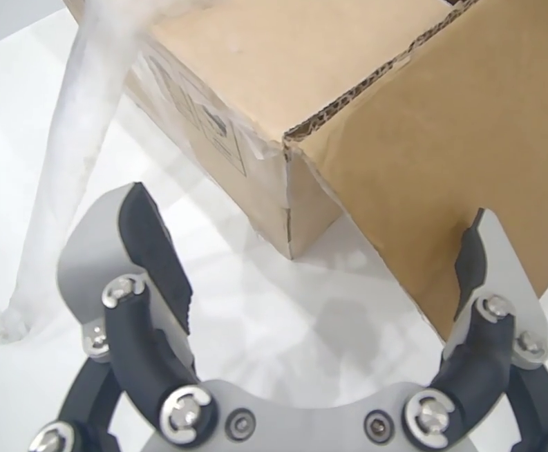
**the depth at pixel (428, 287)?**
13.3 cm.

**Pixel (338, 295) vs pixel (278, 158), which is nearer the lens?**
Pixel (278, 158).

**Depth-wise, which is further back, pixel (338, 296) or pixel (146, 10)?**
Pixel (338, 296).

**What's the camera depth reading for pixel (356, 88)?**
11.5 cm.

**Measure the straight-line distance from pixel (146, 10) to pixel (338, 296).**
20.8 cm.

